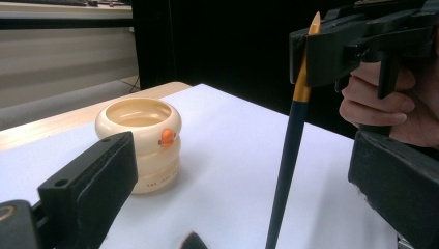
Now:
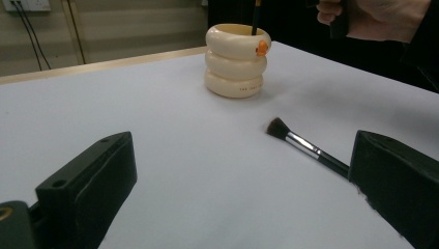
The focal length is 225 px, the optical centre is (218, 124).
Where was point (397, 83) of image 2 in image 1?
[321, 130]
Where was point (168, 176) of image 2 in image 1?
out of view
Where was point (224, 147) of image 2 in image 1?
out of view
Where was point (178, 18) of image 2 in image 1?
[105, 45]
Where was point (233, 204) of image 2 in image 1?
out of view
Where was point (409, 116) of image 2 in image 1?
[335, 179]
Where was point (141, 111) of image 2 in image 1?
out of view
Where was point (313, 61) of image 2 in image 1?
[241, 110]
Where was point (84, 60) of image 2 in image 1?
out of view
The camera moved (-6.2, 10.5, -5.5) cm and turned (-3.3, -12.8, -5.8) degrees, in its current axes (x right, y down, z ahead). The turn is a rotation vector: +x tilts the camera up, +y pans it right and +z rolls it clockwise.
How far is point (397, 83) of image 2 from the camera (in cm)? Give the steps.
Same point in image 1: (321, 130)
Lens distortion: small
With the camera's turn undone = (321, 130) rotated by (3.3, 12.8, 5.8) degrees = (389, 132)
Disparity in y = 132 − 83 = 49 px
Pixels from centre = 132 − 124 = 8 px
Depth = (focal length × move down − pixels from centre × move ahead) ÷ disparity = (225 × 10.5 − 8 × (-5.5)) ÷ 49 = (2362.5 − (-44)) ÷ 49 = 2406.5 ÷ 49 = 49.1 cm
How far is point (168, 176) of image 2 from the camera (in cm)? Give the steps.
Same point in image 1: out of view, so can't triangulate
Estimated depth ≈ 21.9 cm
